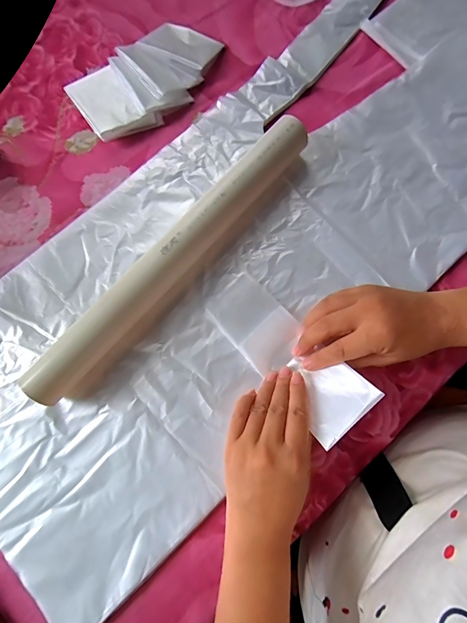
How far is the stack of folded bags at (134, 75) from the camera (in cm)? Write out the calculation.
Opposite edges: (97, 137), (222, 43)
Physical span ≈ 17.9 cm
Apparent span = √((222 − 97)² + (137 − 43)²) = 156 px
Focal length ≈ 320 px
Depth = focal length × physical span ÷ apparent span = 320 × 17.9 ÷ 156 = 36.7 cm
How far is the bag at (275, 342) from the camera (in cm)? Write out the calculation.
Opposite edges: (223, 288), (356, 423)
Physical span ≈ 17.6 cm
Apparent span = √((356 − 223)² + (423 − 288)²) = 190 px
Depth = focal length × physical span ÷ apparent span = 320 × 17.6 ÷ 190 = 29.6 cm
